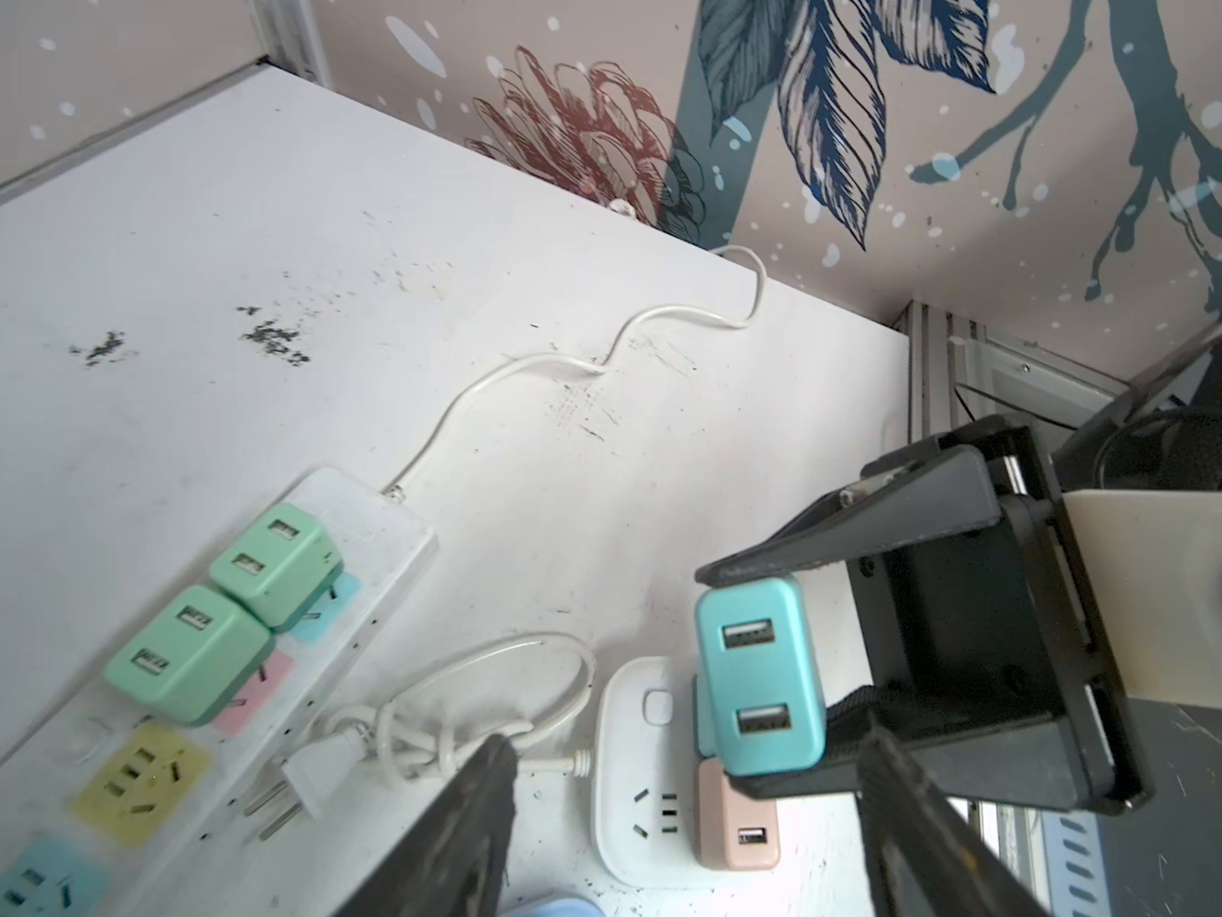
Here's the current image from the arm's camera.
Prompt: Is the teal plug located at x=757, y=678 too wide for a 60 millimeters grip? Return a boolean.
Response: False

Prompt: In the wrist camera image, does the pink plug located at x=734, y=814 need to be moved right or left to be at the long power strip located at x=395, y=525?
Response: left

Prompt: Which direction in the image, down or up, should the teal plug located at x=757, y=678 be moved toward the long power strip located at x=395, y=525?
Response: up

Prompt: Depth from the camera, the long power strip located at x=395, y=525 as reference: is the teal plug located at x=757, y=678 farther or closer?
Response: closer

